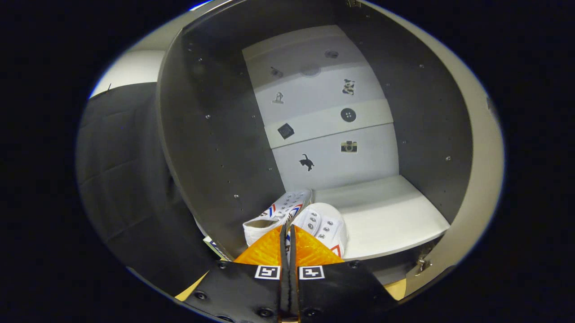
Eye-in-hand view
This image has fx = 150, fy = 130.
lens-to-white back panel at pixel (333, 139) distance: 36.2 cm.
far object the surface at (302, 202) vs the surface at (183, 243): The surface at (183, 243).
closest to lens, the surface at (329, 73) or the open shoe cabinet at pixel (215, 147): The open shoe cabinet at pixel (215, 147).
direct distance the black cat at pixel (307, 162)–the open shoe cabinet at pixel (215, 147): 25.0 cm.
